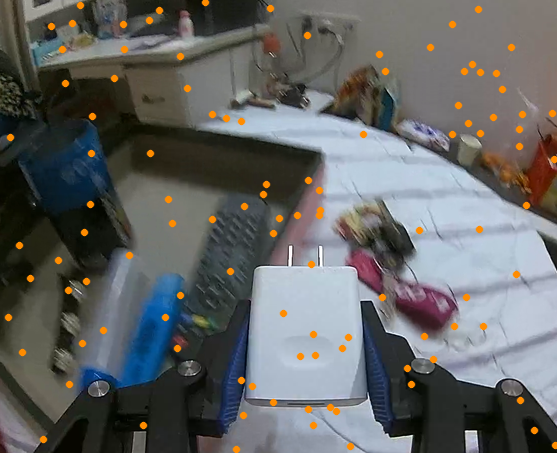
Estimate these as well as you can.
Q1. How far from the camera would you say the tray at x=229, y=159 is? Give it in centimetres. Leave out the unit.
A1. 31.4

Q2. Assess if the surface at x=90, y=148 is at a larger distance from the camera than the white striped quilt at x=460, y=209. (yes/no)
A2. No

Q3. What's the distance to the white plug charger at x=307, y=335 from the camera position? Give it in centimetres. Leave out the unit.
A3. 10.2

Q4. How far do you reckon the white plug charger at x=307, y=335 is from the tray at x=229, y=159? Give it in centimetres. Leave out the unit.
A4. 24.5

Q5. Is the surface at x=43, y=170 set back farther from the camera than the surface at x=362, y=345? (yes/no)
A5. Yes

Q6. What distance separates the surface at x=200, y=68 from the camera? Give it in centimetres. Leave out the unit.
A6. 91.6

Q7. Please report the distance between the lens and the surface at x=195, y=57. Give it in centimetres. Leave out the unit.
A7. 87.8

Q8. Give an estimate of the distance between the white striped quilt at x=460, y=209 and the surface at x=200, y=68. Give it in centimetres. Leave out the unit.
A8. 92.4

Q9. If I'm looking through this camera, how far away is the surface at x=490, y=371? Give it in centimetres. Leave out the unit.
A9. 16.8

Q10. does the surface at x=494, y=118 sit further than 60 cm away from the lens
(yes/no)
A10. Yes

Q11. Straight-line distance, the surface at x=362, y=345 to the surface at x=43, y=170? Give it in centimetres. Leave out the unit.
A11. 21.7

